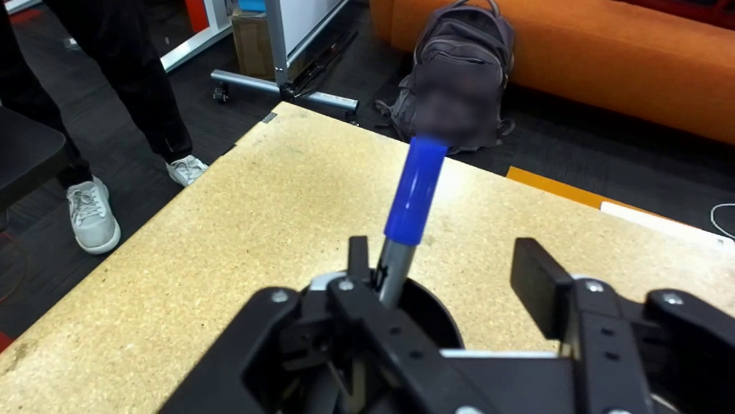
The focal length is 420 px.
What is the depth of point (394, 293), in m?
0.18
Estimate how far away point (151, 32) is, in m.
2.11
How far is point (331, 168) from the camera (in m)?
0.40
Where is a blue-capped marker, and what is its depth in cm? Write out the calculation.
Location: (427, 151)
Edges: (388, 216), (424, 227)
Size in pixels = sqrt((424 - 388)**2 + (227 - 216)**2) = 38 px
Real size ~ 1.6 cm
Depth = focal length * real size / size in pixels = 420 * 1.6 / 38 = 17.7 cm
